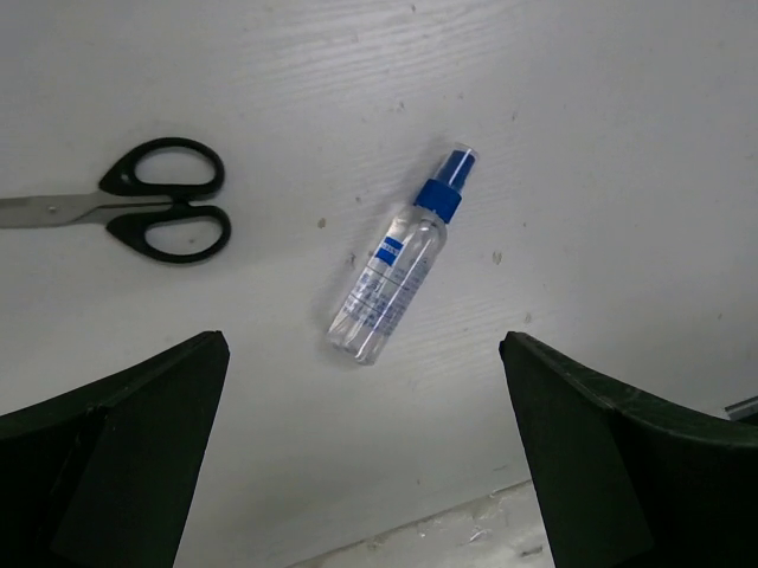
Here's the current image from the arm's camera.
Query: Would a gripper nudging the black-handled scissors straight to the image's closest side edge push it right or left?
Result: left
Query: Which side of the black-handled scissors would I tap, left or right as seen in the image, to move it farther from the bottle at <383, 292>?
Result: right
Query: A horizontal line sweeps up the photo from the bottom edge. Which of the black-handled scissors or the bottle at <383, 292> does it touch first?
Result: the bottle
